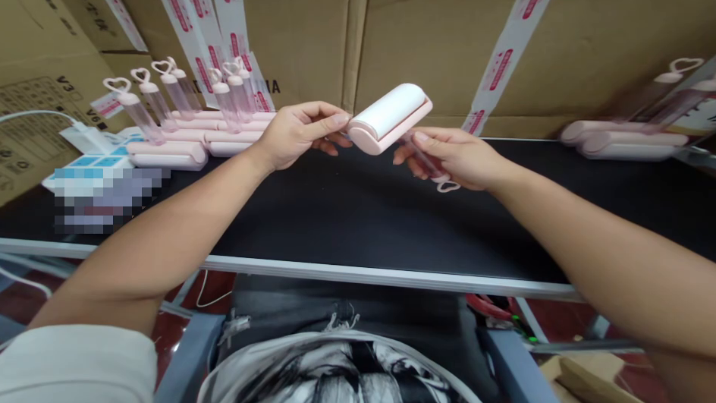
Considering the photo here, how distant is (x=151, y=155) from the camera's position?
0.335 meters

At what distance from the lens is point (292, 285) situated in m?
0.474

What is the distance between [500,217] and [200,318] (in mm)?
522

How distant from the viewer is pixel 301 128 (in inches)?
9.39

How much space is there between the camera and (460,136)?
0.286 m

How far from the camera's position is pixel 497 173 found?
28.3 centimetres

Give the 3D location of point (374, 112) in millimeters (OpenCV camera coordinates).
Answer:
(17, -126, 252)

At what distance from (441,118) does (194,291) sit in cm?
112.0

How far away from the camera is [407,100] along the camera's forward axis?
0.887 ft

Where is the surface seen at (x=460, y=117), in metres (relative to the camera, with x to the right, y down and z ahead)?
(0.204, -0.228, 0.516)

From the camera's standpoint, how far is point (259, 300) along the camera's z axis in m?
0.446

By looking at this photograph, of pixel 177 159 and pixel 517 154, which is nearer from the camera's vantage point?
pixel 177 159

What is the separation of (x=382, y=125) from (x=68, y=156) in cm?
53.8

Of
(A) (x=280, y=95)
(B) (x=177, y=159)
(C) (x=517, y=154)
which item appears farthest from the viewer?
(C) (x=517, y=154)

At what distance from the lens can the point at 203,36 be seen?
12.61 inches

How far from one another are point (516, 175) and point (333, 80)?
35.6cm

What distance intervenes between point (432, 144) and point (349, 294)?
38.6cm

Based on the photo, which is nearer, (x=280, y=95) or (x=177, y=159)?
(x=177, y=159)

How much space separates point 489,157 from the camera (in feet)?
0.911

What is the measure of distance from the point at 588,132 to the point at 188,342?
832 mm

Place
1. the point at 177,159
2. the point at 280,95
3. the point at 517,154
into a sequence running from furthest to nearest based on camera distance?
1. the point at 517,154
2. the point at 280,95
3. the point at 177,159

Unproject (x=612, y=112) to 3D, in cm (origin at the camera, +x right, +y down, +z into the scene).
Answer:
(45.5, -22.1, 51.7)
